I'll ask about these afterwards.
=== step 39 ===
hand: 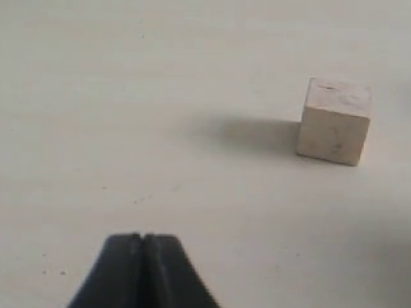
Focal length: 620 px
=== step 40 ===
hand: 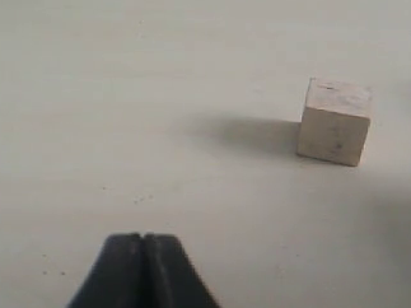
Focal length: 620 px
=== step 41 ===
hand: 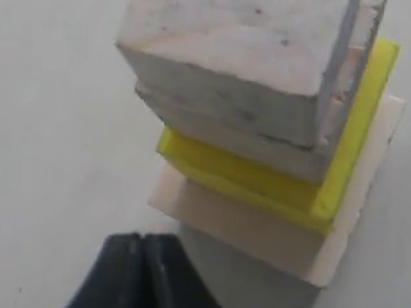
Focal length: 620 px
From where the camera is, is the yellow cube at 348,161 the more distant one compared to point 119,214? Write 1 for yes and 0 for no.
0
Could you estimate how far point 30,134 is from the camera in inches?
Depth: 14 inches.
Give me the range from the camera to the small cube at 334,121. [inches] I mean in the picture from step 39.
The small cube at 334,121 sits about 16 inches away.
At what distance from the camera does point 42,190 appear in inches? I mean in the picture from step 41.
The depth is 14 inches.
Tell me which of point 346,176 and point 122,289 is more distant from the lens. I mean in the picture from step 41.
Point 346,176 is further.
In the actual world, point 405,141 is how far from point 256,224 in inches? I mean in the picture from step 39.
roughly 6 inches
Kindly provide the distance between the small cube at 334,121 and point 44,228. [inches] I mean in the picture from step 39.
My estimate is 8 inches.
